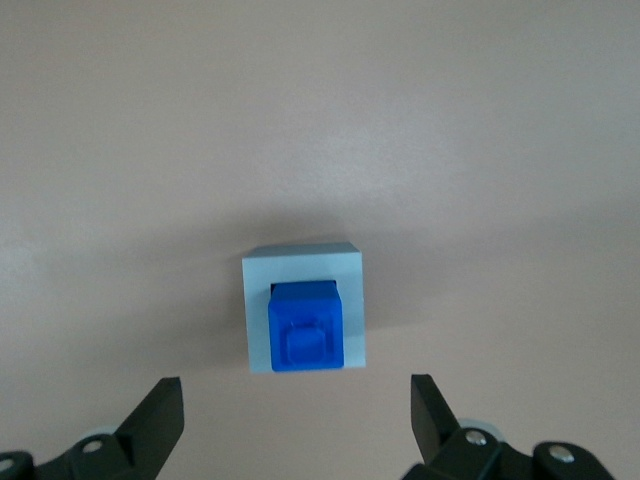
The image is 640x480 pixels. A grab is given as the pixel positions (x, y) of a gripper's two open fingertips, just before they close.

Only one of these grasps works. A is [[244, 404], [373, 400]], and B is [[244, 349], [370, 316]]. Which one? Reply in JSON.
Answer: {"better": "B", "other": "misses"}

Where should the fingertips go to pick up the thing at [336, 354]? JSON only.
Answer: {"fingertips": [[240, 328], [372, 323]]}

